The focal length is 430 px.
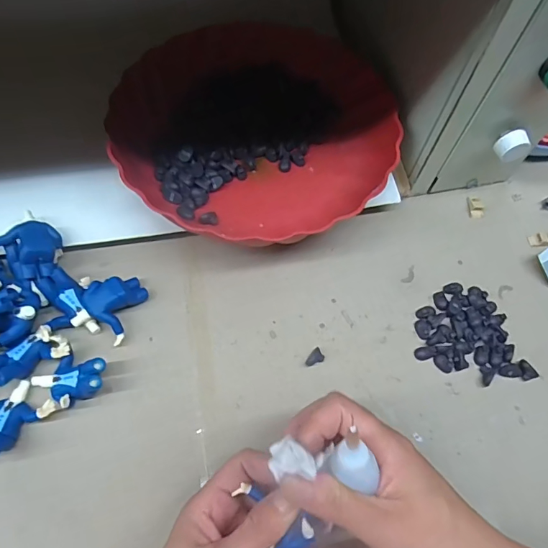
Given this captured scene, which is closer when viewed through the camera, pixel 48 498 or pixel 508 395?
pixel 48 498

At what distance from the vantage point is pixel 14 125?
1.786 ft

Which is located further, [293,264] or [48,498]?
[293,264]

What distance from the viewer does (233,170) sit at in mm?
388

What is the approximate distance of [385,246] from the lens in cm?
39.4

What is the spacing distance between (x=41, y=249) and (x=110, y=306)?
0.070 metres

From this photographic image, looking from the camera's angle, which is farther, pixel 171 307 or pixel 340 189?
pixel 340 189

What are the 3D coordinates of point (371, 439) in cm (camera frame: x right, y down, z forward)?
(5.4, 9.1, 23.6)

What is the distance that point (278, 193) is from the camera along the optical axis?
0.394 m

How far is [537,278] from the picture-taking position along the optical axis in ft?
1.262

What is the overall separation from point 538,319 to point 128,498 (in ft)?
1.155

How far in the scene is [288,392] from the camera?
1.087 feet

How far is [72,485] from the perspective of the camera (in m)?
0.295

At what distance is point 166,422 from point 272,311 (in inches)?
4.69

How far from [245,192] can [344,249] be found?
4.12 inches

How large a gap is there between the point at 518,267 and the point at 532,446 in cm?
15.5

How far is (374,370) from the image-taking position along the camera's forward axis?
1.112 feet

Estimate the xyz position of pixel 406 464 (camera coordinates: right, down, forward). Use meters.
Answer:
(0.072, 0.103, 0.232)

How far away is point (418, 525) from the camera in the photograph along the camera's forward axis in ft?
0.713

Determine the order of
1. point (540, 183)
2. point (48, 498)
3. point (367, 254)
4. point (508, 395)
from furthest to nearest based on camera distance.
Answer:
point (540, 183), point (367, 254), point (508, 395), point (48, 498)

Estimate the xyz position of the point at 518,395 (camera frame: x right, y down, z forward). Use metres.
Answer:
(0.193, 0.095, 0.337)

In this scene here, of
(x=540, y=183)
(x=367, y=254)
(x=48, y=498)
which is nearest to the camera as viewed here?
(x=48, y=498)

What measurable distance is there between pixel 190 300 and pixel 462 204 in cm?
27.7
